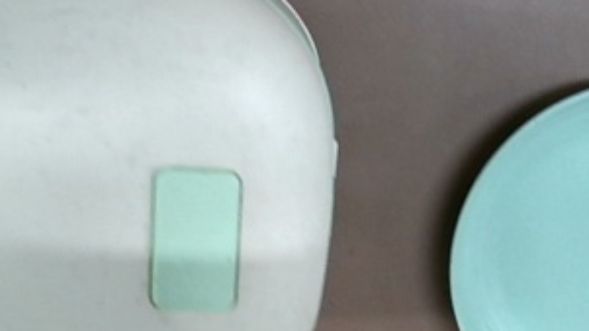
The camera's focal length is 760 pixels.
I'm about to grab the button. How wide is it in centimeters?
2.5 cm.
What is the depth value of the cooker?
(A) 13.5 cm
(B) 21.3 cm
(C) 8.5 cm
(B) 21.3 cm
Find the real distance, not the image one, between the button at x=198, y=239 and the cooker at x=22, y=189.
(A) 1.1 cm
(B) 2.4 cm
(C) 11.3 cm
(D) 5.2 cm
(D) 5.2 cm
